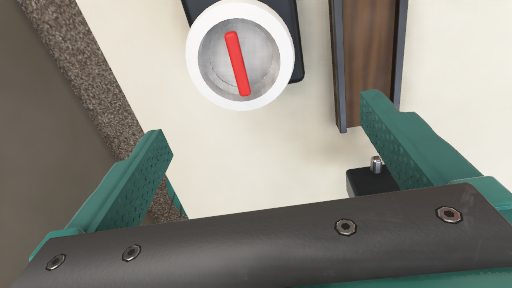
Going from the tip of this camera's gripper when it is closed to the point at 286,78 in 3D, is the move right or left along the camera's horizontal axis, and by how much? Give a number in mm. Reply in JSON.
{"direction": "right", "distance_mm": 24}

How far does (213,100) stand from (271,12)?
3.41 inches

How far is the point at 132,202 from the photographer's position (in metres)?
0.116

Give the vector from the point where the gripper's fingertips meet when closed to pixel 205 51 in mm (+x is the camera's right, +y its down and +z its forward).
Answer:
(-45, -70, 78)

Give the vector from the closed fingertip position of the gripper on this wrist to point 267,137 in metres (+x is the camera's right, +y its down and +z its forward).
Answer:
(0.017, 0.000, 0.274)

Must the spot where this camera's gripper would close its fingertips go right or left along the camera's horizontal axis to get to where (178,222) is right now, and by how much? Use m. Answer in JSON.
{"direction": "left", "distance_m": 0.022}

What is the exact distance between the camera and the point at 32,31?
41.21 inches

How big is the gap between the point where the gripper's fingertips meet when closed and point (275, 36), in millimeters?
91

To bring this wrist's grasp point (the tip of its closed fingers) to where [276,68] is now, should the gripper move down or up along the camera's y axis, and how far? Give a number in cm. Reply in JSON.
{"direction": "up", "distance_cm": 5.7}

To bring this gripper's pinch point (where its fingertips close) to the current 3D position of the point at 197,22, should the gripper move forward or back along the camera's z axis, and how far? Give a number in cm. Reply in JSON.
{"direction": "forward", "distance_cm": 5.1}

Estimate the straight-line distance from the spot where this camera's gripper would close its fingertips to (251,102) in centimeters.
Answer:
8.9

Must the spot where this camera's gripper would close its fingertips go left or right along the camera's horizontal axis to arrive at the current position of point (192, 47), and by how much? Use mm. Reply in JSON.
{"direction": "left", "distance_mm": 52}

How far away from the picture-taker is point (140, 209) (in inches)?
4.79

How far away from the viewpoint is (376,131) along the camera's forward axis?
0.123m

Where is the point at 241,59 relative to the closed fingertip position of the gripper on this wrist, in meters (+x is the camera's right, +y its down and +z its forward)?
(-0.013, -0.055, 0.055)

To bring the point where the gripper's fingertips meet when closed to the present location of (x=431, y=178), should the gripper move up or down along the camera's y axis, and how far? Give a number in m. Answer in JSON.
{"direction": "down", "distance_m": 0.021}

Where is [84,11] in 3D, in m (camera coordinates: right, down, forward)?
(-0.213, -0.165, 0.332)

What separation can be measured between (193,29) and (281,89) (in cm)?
8.5

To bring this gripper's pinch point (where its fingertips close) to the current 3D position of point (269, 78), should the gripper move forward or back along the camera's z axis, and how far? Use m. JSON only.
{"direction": "forward", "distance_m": 0.089}

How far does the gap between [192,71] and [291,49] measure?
3.30 inches
